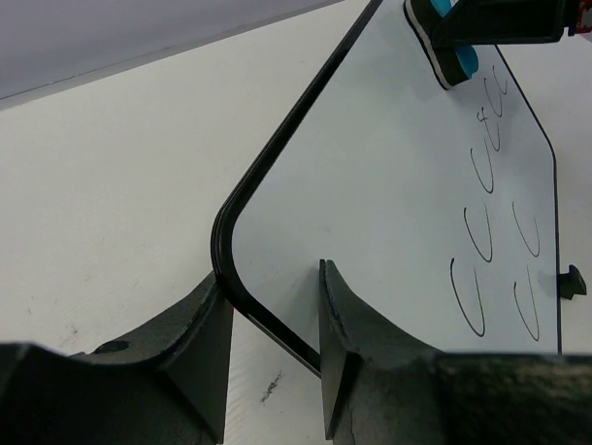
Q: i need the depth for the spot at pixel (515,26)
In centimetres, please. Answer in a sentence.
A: The spot at pixel (515,26) lies at roughly 23.7 cm from the camera.
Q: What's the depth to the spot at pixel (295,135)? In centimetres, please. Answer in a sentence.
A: From the lens, the spot at pixel (295,135) is about 15.8 cm away.
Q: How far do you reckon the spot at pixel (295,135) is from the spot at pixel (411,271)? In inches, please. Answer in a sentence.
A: In the real scene, the spot at pixel (295,135) and the spot at pixel (411,271) are separated by 3.6 in, point to point.
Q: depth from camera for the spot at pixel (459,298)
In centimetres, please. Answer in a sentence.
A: The range from the camera to the spot at pixel (459,298) is 22.0 cm.
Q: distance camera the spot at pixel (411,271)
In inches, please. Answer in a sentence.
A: The spot at pixel (411,271) appears at a camera distance of 7.6 in.
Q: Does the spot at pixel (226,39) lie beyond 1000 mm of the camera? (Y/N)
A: N
